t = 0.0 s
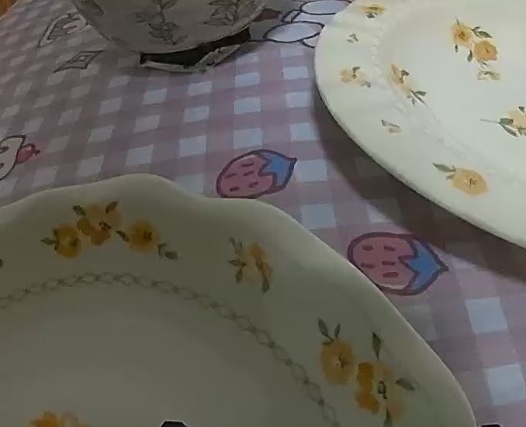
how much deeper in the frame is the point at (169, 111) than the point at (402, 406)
13.6 centimeters

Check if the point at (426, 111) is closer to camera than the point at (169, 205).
no

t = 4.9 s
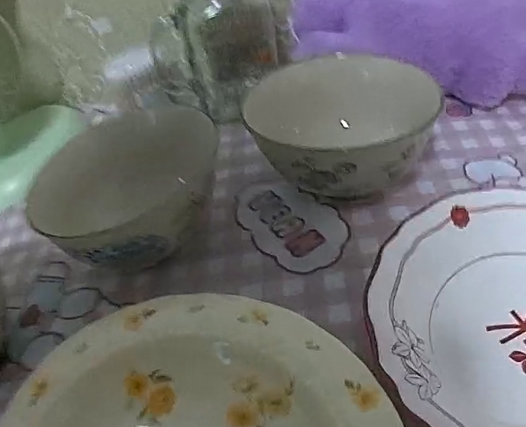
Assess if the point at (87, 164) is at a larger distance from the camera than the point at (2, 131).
no

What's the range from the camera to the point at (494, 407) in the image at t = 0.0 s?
11.8 centimeters

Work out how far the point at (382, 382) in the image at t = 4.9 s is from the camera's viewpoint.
21.8 centimeters

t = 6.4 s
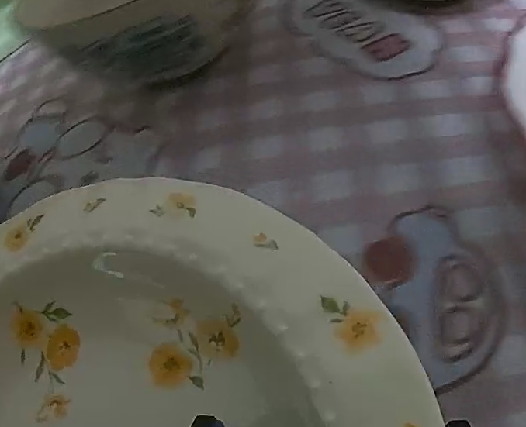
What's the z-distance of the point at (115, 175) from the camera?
20.6 centimeters

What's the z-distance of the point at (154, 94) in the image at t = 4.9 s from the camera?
41.4 centimeters

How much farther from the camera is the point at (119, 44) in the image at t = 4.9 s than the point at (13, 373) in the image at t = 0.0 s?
35.3 centimeters

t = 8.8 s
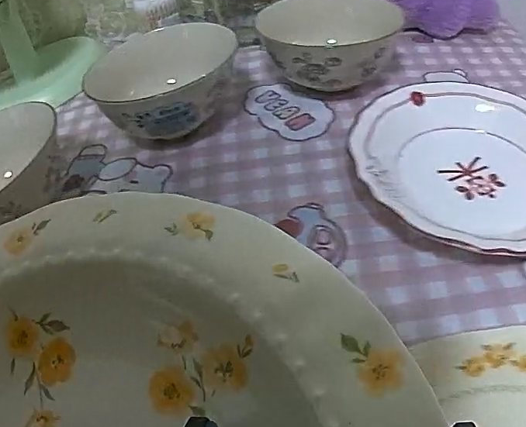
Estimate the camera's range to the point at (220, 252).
12.8 centimeters

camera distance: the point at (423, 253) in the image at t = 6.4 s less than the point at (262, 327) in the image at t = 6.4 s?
no

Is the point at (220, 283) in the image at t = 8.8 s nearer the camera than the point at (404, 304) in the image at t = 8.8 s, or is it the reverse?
the point at (220, 283) in the image at t = 8.8 s

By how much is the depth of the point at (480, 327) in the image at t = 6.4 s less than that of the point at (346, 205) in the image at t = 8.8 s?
18.6 centimeters

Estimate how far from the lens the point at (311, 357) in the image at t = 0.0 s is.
11.2 centimeters

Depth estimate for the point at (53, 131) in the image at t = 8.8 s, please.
31.5 centimeters

